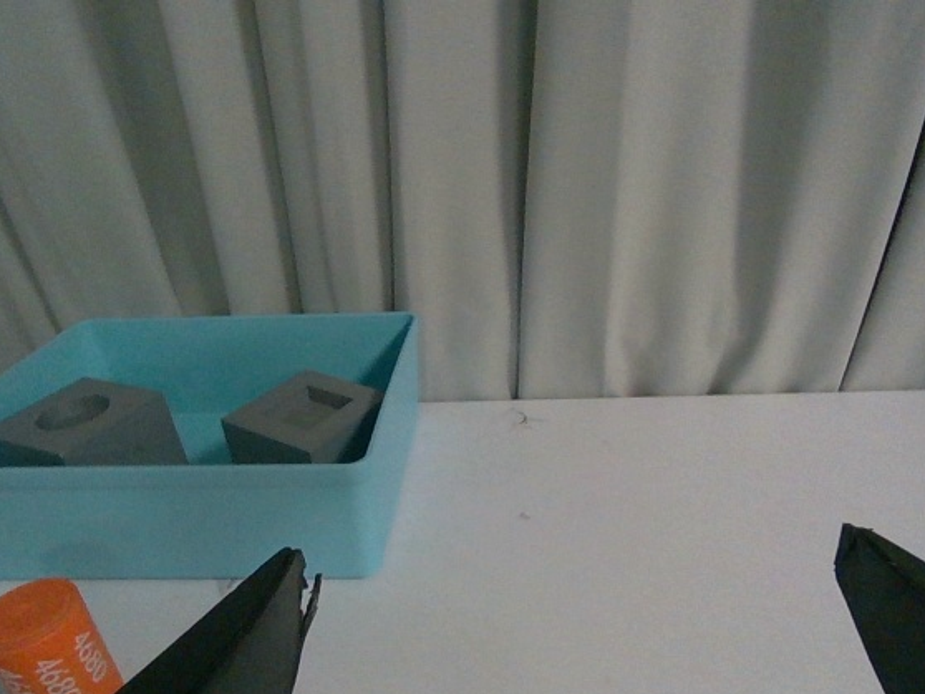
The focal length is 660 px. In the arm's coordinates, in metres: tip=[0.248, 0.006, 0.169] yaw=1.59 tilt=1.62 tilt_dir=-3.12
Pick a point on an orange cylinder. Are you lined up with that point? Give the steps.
Orange cylinder: at (38, 638)
Going straight down, the gripper lands: below the image
Gap right in the image ≈ -0.232 m
Gap up in the image ≈ 0.147 m
Image right, in the arm's axes = (cos(yaw), sin(yaw)) = (cos(1.59), sin(1.59)) = (-0.019, 1.000)
Image up, in the arm's axes = (-sin(yaw), cos(yaw)) = (-1.000, -0.019)
Move = gap right · image right + gap up · image up = -0.232 · (-0.019, 1.000) + 0.147 · (-1.000, -0.019) = (-0.143, -0.235) m
Target = tip + move = (0.248, 0.006) + (-0.143, -0.235) = (0.105, -0.229) m
Distance to move = √((-0.143)² + (-0.235)²) = 0.275 m
Lined up (within 0.02 m)? 0.275 ≥ 0.02, so no
